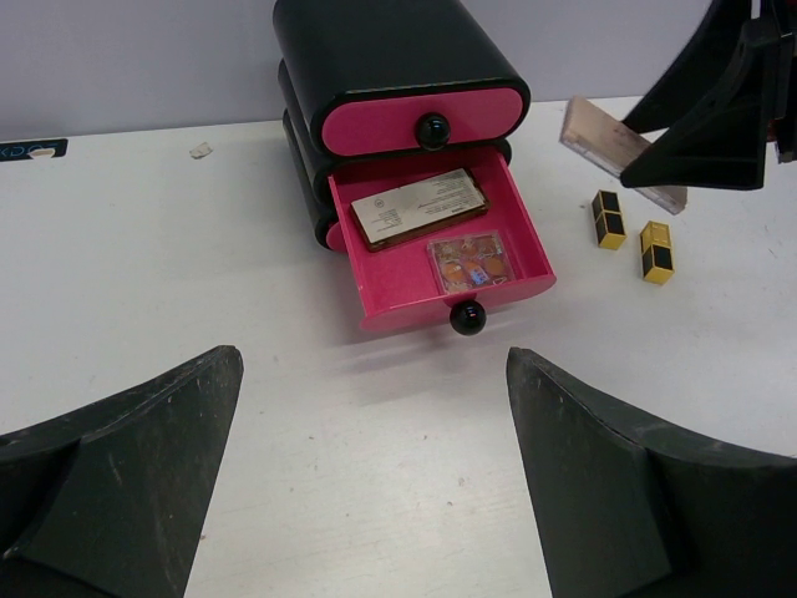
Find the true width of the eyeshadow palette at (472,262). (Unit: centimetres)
Around 6.8 centimetres across.
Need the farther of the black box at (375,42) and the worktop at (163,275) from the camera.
That's the worktop.
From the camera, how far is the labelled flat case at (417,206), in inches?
It's 17.9 inches away.
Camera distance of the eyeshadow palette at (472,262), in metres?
It's roughly 0.443 metres from the lens.
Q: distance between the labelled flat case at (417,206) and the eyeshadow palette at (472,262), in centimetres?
About 7.3 centimetres, straight-line.
